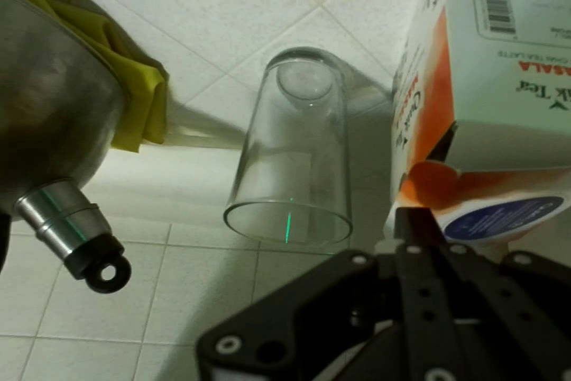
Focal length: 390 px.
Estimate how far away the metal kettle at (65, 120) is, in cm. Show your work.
Actual span: about 15.8 cm
Opposite edges: (65, 27), (65, 266)
Apparent span = 266 - 27 = 239 px
Distance = focal length * actual span / apparent span = 390 * 15.8 / 239 = 25.8 cm
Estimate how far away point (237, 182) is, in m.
0.251
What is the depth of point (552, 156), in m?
0.166
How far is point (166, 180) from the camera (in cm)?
47.9
